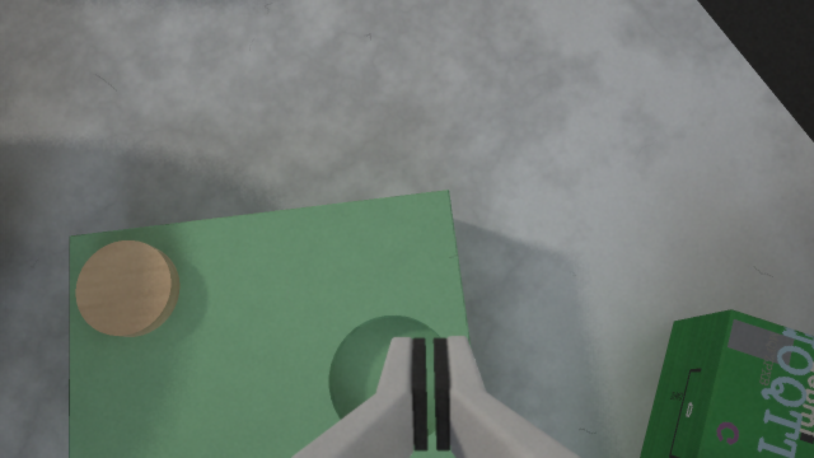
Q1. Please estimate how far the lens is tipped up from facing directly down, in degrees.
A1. 13°

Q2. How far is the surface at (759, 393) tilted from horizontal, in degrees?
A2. 0°

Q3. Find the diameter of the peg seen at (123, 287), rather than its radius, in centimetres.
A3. 2.7 centimetres

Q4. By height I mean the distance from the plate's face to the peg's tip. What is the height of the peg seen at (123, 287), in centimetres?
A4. 0.7 centimetres

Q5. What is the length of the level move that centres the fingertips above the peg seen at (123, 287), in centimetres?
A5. 8.9 centimetres

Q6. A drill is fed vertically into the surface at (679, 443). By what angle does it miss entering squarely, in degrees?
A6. 90°

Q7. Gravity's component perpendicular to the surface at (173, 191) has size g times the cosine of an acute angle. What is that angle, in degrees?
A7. 0°

